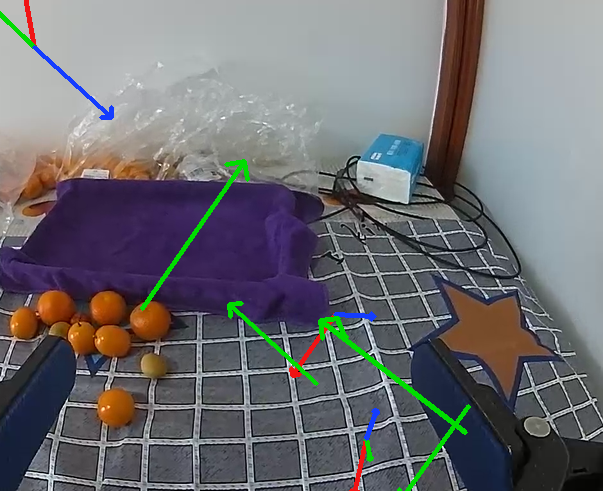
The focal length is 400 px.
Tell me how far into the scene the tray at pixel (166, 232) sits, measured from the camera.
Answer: ~19.9 inches
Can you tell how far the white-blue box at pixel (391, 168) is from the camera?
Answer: ~23.2 inches
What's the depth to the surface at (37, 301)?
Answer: ~15.2 inches
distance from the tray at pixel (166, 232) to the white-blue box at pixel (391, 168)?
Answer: ~13.5 inches
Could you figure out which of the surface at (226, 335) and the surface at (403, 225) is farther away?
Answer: the surface at (403, 225)
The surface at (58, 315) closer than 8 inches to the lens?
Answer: no
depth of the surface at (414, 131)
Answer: ~29.3 inches
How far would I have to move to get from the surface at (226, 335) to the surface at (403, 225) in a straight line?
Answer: ~12.2 inches
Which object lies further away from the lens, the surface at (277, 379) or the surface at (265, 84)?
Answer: the surface at (265, 84)
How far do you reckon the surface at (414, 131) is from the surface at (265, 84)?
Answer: ~12.2 inches
